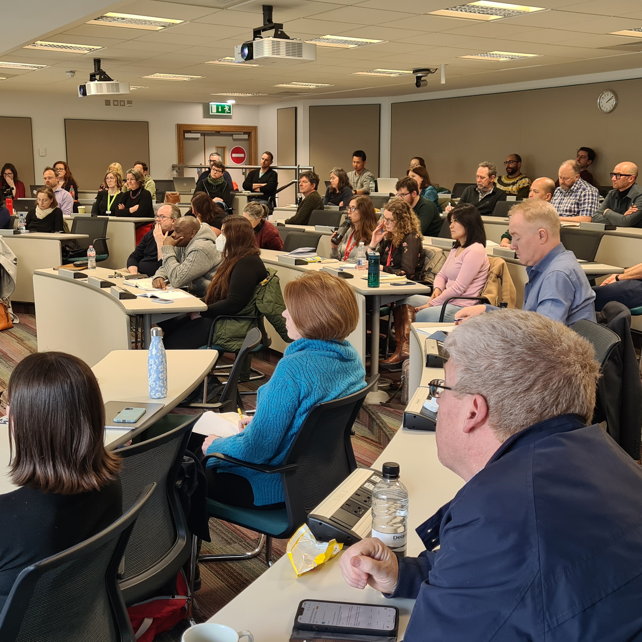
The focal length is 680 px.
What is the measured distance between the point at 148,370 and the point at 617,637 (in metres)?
2.18

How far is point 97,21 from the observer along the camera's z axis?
20.9 ft

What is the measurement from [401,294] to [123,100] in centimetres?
1159

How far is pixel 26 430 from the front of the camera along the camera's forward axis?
152 centimetres

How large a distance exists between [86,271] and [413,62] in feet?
17.8

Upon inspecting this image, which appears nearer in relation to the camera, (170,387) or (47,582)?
(47,582)

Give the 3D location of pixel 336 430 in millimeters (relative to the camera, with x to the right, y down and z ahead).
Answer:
(49, 353, 2197)

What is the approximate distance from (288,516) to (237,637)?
42.3 inches

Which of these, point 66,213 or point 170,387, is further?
point 66,213

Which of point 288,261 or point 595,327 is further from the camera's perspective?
point 288,261

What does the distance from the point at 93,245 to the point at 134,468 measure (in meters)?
6.81

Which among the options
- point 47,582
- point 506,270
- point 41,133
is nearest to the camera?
point 47,582

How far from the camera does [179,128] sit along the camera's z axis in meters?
15.7

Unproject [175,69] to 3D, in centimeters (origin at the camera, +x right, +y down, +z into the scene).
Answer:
(-209, -362, 982)

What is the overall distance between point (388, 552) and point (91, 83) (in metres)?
8.24

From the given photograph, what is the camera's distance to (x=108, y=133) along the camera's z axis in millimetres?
14773

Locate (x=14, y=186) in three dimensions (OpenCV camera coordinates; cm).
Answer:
(-572, -252, 1277)

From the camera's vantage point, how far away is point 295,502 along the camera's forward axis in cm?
212

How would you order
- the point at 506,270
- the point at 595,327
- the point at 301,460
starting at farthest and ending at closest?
1. the point at 506,270
2. the point at 595,327
3. the point at 301,460

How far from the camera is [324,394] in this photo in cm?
214

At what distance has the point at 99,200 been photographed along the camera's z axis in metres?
9.29

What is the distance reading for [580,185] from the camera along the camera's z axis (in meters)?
7.16

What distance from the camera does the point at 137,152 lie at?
1515 centimetres
